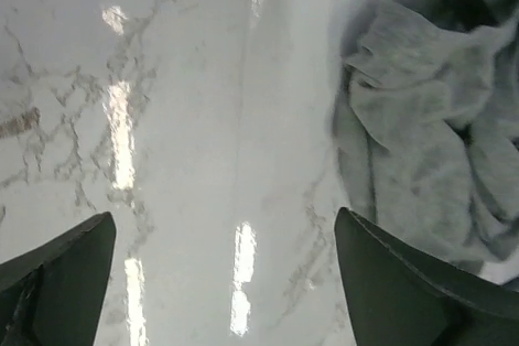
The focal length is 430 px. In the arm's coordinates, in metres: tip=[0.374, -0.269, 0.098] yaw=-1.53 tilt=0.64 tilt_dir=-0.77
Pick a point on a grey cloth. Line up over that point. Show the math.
Grey cloth: at (455, 118)
Where the gripper would land: (144, 141)
Error right in the picture: about 0.209 m
Error up in the picture: about -0.017 m (as if seen from straight overhead; perspective puts the point's pixel above the landing spot)
Picture right, in the arm's axes = (cos(yaw), sin(yaw)) = (cos(-1.53), sin(-1.53)) = (0.041, -0.999)
Picture up, in the arm's axes = (-sin(yaw), cos(yaw)) = (0.999, 0.041)
Move = error right * picture right + error up * picture up = 0.209 * (0.041, -0.999) + (-0.017) * (0.999, 0.041) = (-0.008, -0.209) m
Target = tip + move = (0.374, -0.269) + (-0.008, -0.209) = (0.366, -0.478) m
Distance to move = sqrt((-0.008)^2 + (-0.209)^2) = 0.209 m
Already lined up (within 0.02 m)? 0.209 >= 0.02, so no
